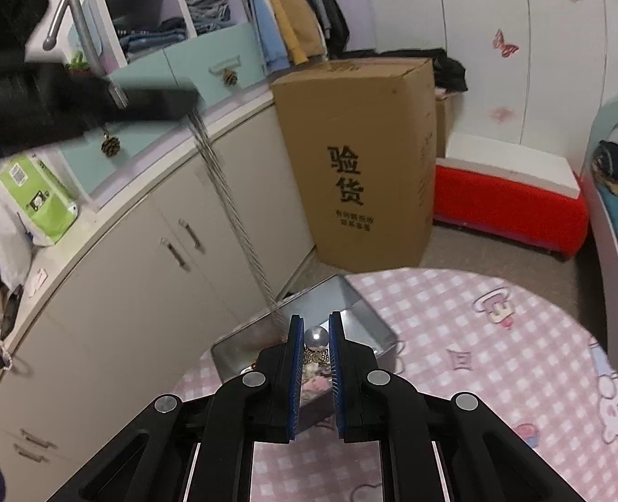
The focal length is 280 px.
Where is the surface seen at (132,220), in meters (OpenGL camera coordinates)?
(-0.406, 0.072, -0.558)

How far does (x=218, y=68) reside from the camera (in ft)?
2.336

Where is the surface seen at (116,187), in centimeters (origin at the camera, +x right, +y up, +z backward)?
(-49.7, 16.7, -59.7)

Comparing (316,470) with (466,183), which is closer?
(316,470)

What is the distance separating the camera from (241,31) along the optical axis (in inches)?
28.20

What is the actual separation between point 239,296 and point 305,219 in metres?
0.428

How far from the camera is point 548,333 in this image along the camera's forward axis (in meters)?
0.216

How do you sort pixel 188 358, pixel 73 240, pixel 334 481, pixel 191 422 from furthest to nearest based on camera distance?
pixel 188 358 > pixel 73 240 > pixel 334 481 > pixel 191 422

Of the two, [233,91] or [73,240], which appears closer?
[73,240]

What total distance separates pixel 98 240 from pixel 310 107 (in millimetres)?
659

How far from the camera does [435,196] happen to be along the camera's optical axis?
1.142 meters

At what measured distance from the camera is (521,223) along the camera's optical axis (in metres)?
0.964

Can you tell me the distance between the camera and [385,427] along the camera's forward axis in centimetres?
6.0

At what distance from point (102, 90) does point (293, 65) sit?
1012 mm

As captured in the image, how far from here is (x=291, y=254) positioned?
114.5cm

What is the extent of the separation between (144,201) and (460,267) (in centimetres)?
118.3

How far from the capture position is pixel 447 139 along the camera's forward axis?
1.026 m

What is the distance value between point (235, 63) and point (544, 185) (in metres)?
1.238

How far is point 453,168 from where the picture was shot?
1032mm

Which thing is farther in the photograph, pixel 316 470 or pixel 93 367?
pixel 93 367

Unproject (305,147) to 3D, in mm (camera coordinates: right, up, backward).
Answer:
(-12, 338, -884)

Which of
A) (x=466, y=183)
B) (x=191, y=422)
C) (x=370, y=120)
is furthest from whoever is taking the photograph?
(x=466, y=183)

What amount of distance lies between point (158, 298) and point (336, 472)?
0.635 m
